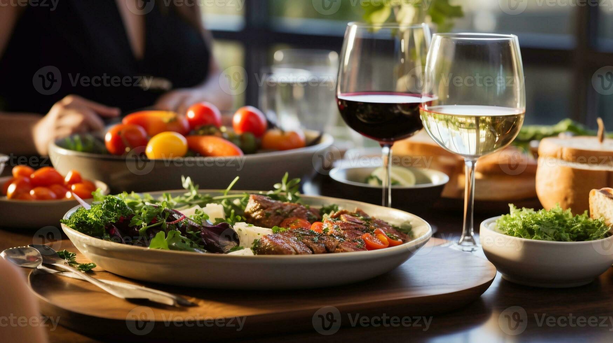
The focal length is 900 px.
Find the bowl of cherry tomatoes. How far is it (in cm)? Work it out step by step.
Location: (191, 151)
Edges: (51, 154), (331, 144)
Span in the image = √((331 - 51)² + (154 - 144)²) = 280 px
Physical span ≈ 33.2 cm
Distance from the camera = focal length · physical span / span in the image = 900 · 33.2 / 280 = 106.7 cm
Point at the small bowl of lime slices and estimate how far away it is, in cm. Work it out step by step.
Location: (403, 186)
Edges: (329, 176), (441, 190)
Span in the image = √((441 - 329)² + (190 - 176)²) = 113 px
Physical span ≈ 12.0 cm
Distance from the camera = focal length · physical span / span in the image = 900 · 12.0 / 113 = 95.6 cm
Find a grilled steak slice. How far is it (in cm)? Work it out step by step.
Location: (295, 243)
Edges: (253, 247), (338, 241)
Span in the image = √((338 - 253)² + (247 - 241)²) = 85 px
Physical span ≈ 6.9 cm
Distance from the camera = focal length · physical span / span in the image = 900 · 6.9 / 85 = 73.1 cm
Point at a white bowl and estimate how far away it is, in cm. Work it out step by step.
Location: (255, 266)
Edges: (83, 254), (429, 236)
Span in the image = √((429 - 83)² + (254 - 236)²) = 346 px
Physical span ≈ 27.1 cm
Distance from the camera = focal length · physical span / span in the image = 900 · 27.1 / 346 = 70.5 cm
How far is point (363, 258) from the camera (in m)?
0.701
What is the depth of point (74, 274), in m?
0.734
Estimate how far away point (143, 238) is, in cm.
75.4
